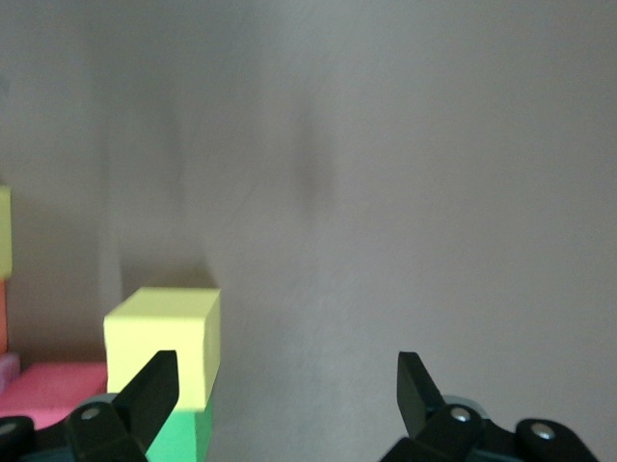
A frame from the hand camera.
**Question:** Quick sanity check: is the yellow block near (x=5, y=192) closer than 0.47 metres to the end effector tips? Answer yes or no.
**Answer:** Yes.

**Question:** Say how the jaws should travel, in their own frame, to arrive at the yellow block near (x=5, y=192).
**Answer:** Left by 0.203 metres, up by 0.084 metres and forward by 0.101 metres.

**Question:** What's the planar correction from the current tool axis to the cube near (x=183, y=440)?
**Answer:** Left by 0.068 metres and down by 0.068 metres.

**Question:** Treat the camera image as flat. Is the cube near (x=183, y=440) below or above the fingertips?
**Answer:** Below.

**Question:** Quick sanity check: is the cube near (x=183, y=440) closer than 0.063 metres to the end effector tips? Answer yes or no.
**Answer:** No.

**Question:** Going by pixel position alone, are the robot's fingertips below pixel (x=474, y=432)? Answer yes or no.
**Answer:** No.

